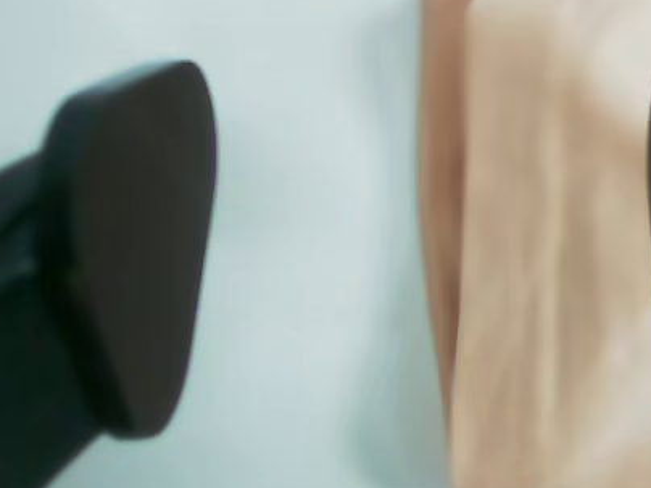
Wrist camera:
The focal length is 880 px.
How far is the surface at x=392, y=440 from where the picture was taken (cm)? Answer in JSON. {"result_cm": 21.0}
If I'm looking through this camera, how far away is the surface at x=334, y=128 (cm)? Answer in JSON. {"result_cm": 20.5}
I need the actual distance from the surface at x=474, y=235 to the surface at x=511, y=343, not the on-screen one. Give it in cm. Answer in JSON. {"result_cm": 2.6}
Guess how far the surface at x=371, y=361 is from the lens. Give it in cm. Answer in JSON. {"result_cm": 21.0}
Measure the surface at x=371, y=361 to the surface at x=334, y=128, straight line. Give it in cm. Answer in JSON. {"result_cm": 5.5}
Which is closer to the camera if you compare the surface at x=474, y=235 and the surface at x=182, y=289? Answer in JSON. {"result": "surface at x=182, y=289"}
